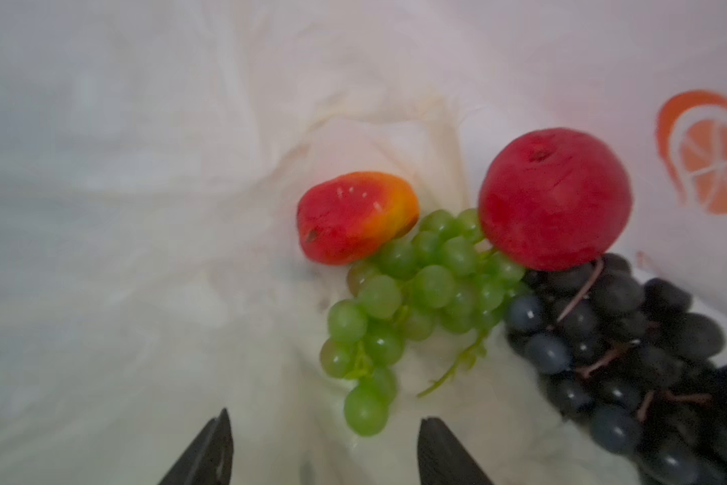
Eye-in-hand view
> How far sideways, vertically and forward or back is the red-yellow mango seen at column 354, row 216 from the tool tip?
right: 0.5 inches, up: 1.0 inches, forward: 3.6 inches
> is the red apple seen at column 554, row 199 on the gripper's right side
(Y/N)
Y
> How much more forward travel do the fingers need to be level with the red apple seen at column 554, row 199?
2.8 inches
